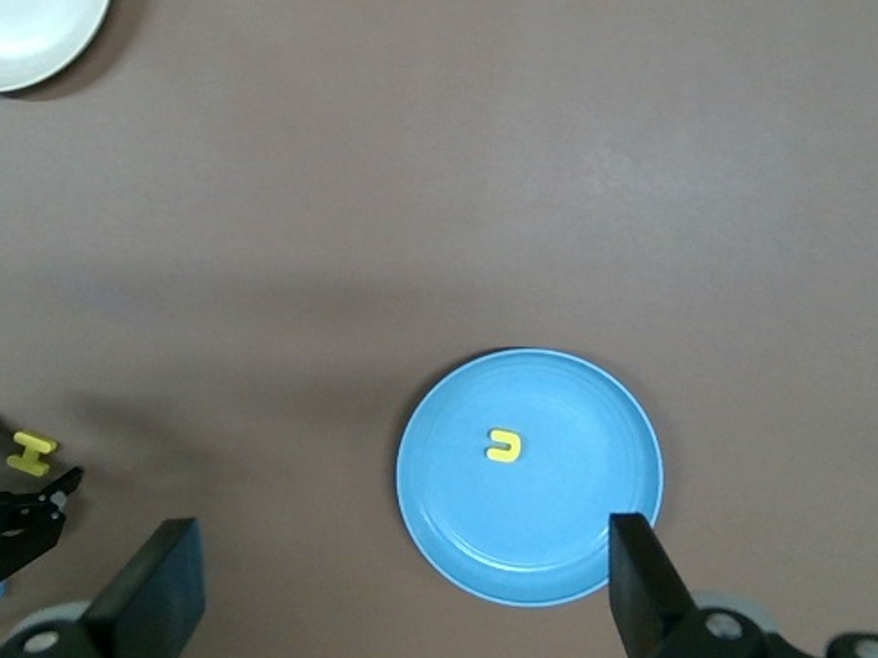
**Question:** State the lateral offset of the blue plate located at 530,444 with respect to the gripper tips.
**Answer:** 7.3 centimeters to the right

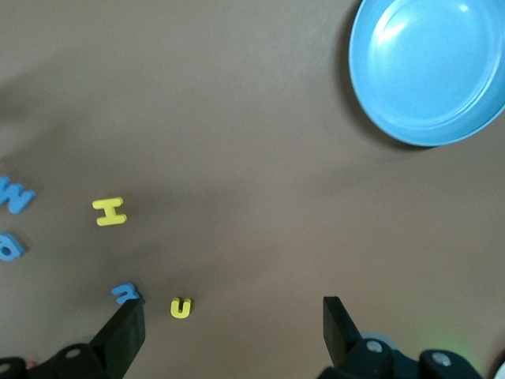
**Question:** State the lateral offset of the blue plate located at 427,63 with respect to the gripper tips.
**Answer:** 20.3 centimeters to the right

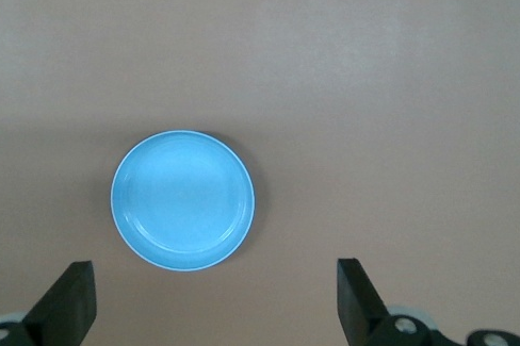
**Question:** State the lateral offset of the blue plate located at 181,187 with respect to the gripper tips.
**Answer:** 7.4 centimeters to the left

